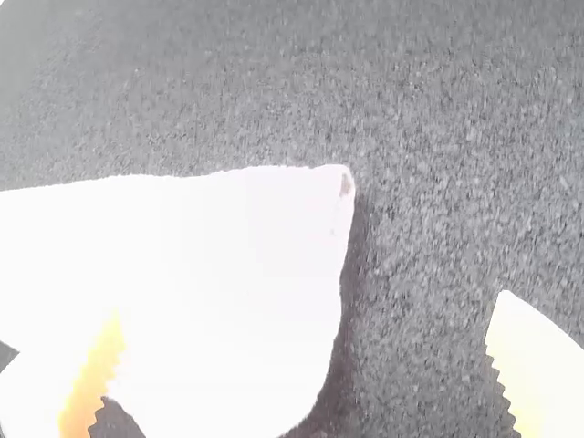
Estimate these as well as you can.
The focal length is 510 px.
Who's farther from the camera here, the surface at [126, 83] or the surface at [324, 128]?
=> surface at [126, 83]
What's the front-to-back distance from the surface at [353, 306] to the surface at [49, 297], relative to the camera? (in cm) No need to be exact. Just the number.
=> 8
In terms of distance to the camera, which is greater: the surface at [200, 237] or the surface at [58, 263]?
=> surface at [58, 263]
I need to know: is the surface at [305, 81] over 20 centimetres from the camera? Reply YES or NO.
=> YES.
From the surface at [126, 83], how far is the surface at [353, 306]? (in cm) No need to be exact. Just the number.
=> 23
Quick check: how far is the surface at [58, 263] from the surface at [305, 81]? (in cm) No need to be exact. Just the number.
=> 18
